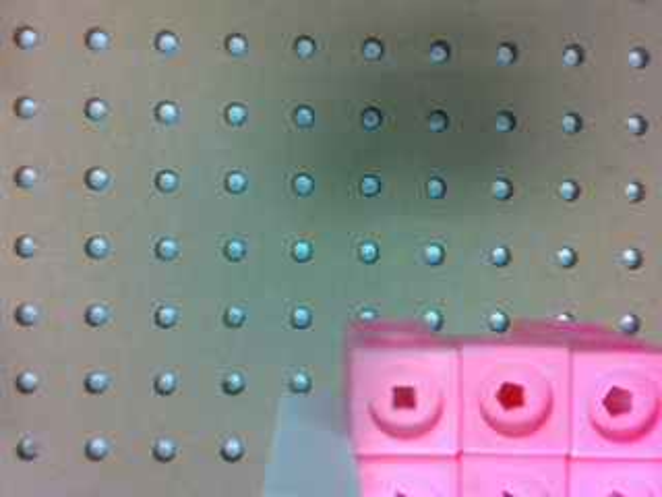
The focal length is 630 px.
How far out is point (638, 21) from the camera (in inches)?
9.53

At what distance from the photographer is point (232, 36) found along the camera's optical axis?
0.237 metres

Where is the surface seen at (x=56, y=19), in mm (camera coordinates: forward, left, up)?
(233, 100, 83)

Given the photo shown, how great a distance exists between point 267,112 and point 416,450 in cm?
15.6

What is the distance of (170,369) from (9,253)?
0.073 metres

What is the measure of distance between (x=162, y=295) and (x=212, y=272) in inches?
0.80

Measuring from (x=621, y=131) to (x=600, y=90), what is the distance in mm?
18

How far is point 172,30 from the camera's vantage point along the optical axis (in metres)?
0.235

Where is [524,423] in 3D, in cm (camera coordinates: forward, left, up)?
(11.5, -3.4, -3.2)

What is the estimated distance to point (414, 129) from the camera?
0.239 meters

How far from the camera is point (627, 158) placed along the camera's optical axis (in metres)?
0.244

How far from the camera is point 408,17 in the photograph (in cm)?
23.8

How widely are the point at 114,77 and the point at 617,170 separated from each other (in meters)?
0.191

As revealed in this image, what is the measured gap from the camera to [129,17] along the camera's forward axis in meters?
0.234

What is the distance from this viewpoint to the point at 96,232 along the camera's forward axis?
236mm

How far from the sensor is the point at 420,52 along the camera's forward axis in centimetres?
23.9

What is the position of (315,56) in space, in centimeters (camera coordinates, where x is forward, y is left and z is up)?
(23.7, 0.6, 7.1)

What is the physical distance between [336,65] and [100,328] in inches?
5.18
